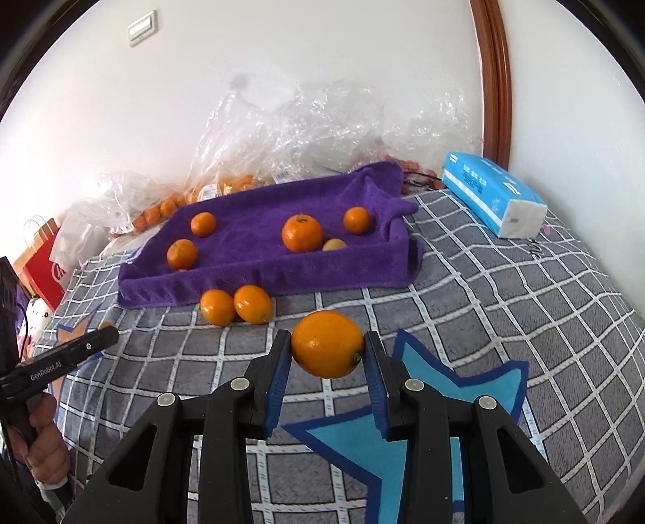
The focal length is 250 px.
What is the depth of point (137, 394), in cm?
14.8
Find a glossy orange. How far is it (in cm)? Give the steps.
Location: (301, 231)
Endpoints: (281, 233), (322, 233)
Span in the image = 322 − 281 = 41 px
Real span ≈ 4.4 cm
Distance from the camera = focal length × real span / span in the image = 250 × 4.4 / 41 = 26.8 cm
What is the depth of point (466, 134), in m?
0.362
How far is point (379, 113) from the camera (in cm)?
30.8
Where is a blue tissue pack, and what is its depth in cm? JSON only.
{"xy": [514, 211], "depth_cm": 21.8}
